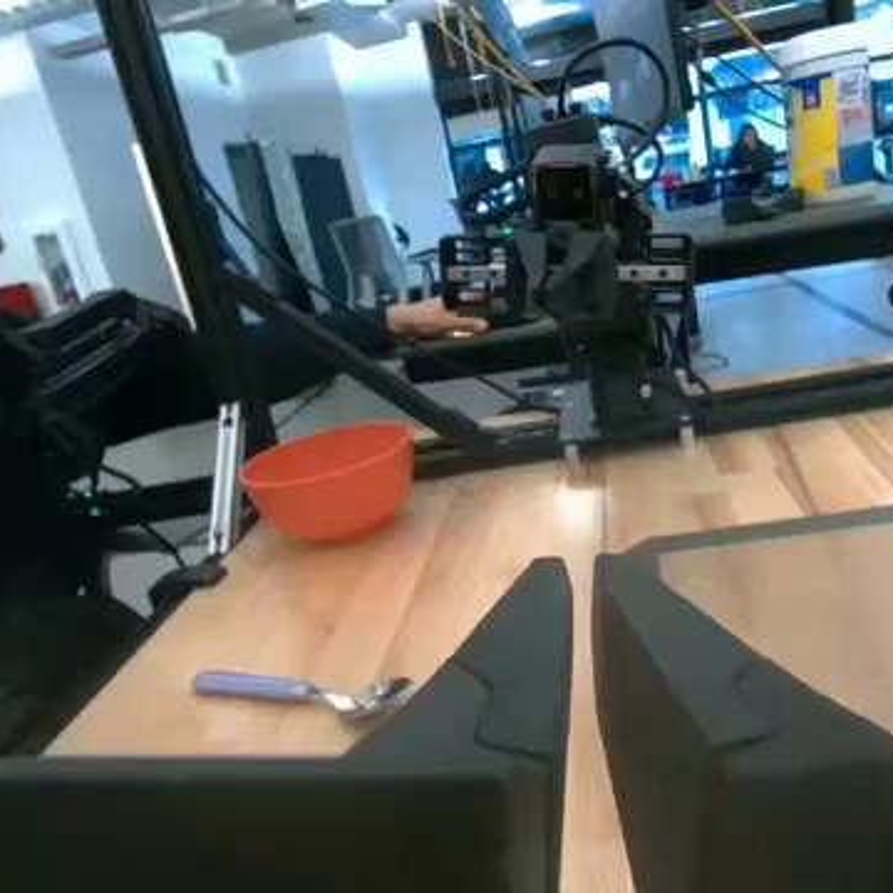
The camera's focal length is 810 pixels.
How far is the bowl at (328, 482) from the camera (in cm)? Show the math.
Real span ≈ 13.0 cm
Opposite edges: (257, 504), (414, 465)
Apparent span = √((414 - 257)² + (504 - 465)²) = 162 px
Depth = focal length × real span / apparent span = 810 × 13.0 / 162 = 65.0 cm
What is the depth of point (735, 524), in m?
0.567
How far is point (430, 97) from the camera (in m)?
4.829
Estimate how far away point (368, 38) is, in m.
4.751
